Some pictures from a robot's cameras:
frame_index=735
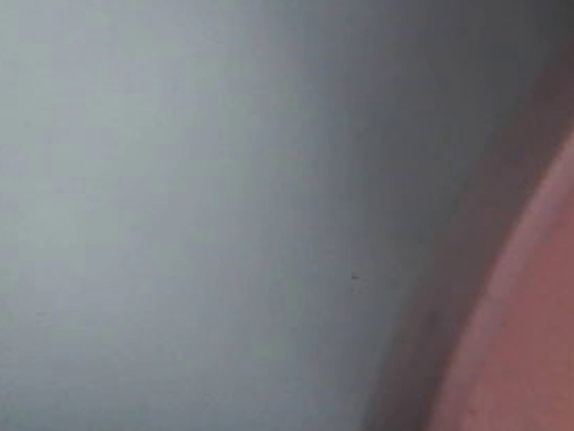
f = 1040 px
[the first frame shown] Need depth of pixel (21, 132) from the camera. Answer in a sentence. The distance between the camera and pixel (21, 132) comes out to 0.194 meters.
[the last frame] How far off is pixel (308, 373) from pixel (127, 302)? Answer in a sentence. Taking depth into account, pixel (127, 302) and pixel (308, 373) are 0.044 meters apart.
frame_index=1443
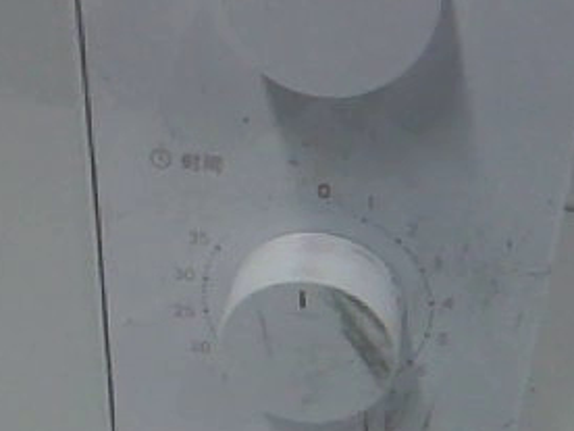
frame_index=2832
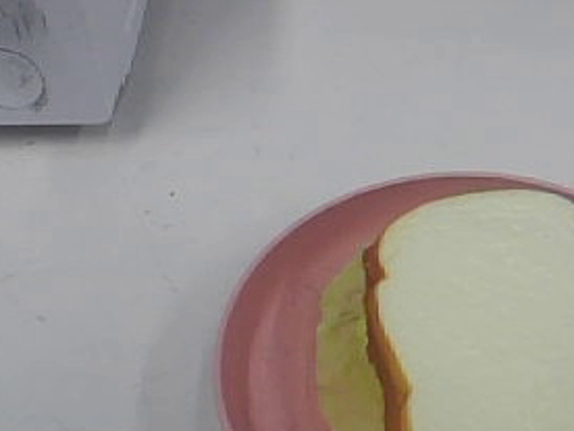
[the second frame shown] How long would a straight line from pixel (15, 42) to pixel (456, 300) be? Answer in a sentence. The straight-line distance between pixel (15, 42) and pixel (456, 300) is 0.101 meters.
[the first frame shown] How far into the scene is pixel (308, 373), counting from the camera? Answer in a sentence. Pixel (308, 373) sits 0.226 meters from the camera.
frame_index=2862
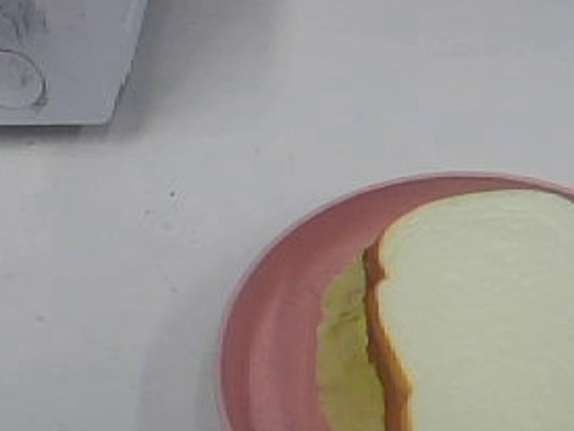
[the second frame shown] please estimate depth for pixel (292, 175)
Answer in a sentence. Pixel (292, 175) appears at a camera distance of 0.206 meters.
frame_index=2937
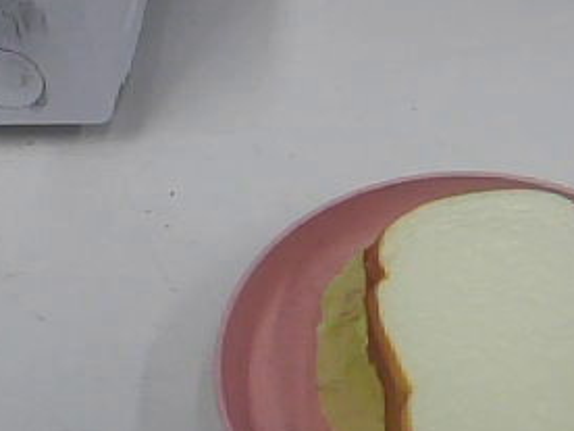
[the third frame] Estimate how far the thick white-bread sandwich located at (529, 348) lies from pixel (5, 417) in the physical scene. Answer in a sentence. Between pixel (5, 417) and the thick white-bread sandwich located at (529, 348), the distance is 0.213 meters.
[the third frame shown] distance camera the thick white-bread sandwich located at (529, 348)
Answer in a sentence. The distance between the lens and the thick white-bread sandwich located at (529, 348) is 0.369 meters.
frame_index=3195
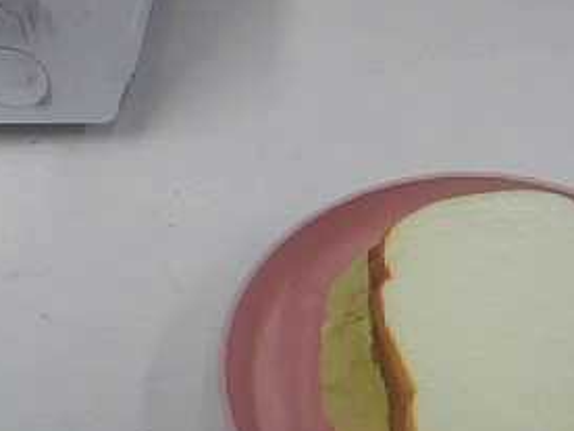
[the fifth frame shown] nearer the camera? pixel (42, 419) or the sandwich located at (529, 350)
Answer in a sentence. For pixel (42, 419) versus the sandwich located at (529, 350), closer to the camera is the sandwich located at (529, 350).
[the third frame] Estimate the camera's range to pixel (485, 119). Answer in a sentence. Along the camera's viewing axis, pixel (485, 119) is 0.548 meters out.
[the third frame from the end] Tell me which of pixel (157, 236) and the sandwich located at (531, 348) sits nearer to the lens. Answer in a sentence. Of pixel (157, 236) and the sandwich located at (531, 348), the one in front from the camera's view is the sandwich located at (531, 348).
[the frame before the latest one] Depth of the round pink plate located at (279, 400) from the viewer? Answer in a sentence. The depth of the round pink plate located at (279, 400) is 0.412 meters.
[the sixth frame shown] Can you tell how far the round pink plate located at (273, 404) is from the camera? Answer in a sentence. Along the camera's viewing axis, the round pink plate located at (273, 404) is 0.410 meters out.
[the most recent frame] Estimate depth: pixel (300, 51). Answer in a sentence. Measured from the camera, pixel (300, 51) is 0.601 meters away.
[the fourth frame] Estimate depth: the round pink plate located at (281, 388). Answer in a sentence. The range from the camera to the round pink plate located at (281, 388) is 0.418 meters.
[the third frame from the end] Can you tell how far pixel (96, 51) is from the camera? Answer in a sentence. The depth at pixel (96, 51) is 0.510 meters.
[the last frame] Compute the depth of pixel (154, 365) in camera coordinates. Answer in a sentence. Pixel (154, 365) lies at roughly 0.442 meters from the camera.
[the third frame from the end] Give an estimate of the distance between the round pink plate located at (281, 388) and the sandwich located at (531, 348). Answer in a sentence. The distance from the round pink plate located at (281, 388) to the sandwich located at (531, 348) is 0.105 meters.
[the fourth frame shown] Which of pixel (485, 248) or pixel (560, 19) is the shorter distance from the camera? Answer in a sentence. The nearer to the camera, of pixel (485, 248) and pixel (560, 19), is pixel (485, 248).
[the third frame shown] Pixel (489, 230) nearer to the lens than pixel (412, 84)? Yes
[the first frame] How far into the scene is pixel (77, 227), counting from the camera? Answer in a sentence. Pixel (77, 227) sits 0.202 meters from the camera.
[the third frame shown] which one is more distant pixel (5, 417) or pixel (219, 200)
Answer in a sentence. Ranking pixel (5, 417) and pixel (219, 200) by depth, the farther comes out as pixel (219, 200).
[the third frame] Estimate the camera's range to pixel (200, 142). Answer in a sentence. By my estimate, pixel (200, 142) is 0.548 meters from the camera.
